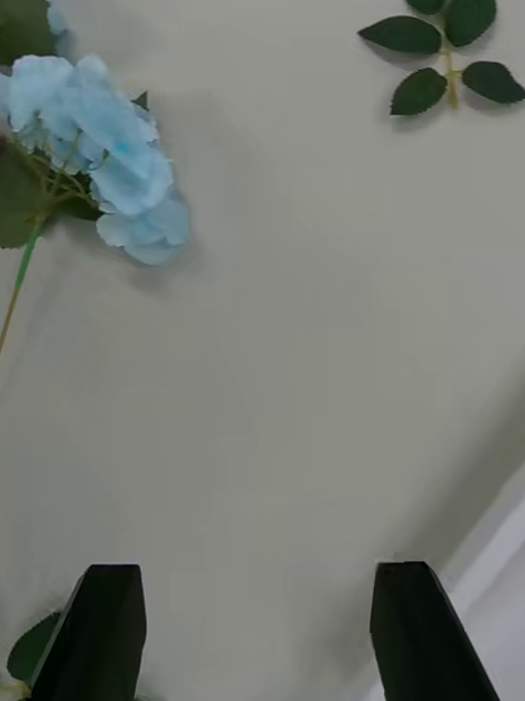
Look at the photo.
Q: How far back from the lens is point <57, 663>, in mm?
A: 93 mm
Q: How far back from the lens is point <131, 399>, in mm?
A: 343 mm
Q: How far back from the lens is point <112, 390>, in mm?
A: 347 mm
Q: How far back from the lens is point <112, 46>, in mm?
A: 401 mm
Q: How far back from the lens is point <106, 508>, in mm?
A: 334 mm
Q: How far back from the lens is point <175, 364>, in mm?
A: 341 mm
